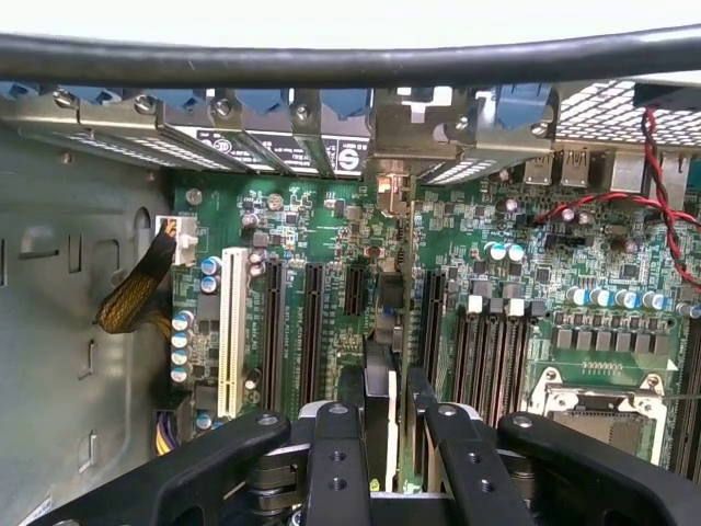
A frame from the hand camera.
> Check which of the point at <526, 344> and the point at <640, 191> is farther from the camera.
the point at <526, 344>
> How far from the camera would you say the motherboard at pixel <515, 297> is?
22.1 centimetres
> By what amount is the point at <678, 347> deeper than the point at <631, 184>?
3.6 centimetres
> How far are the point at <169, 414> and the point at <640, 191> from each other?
24.4 centimetres
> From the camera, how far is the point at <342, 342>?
22.8 centimetres
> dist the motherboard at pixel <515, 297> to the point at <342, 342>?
9.2 centimetres
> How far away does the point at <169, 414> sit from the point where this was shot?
20.9 centimetres
